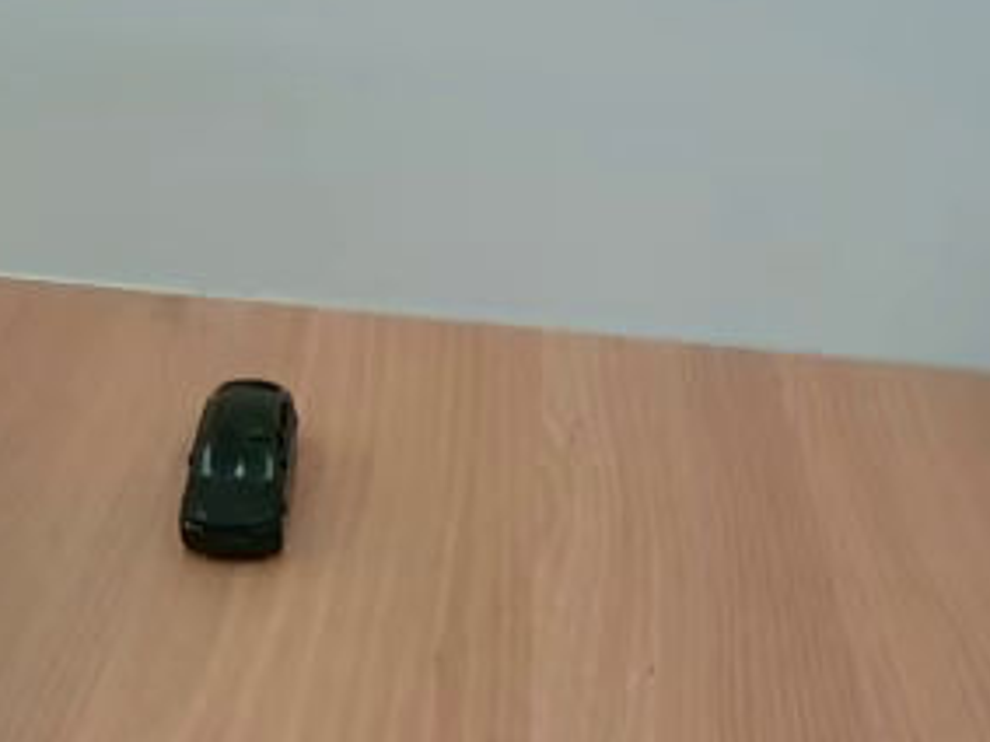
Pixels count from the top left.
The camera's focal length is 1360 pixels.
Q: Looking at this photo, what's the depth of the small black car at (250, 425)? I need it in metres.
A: 0.377 metres
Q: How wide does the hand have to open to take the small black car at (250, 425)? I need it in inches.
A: 1.1 inches
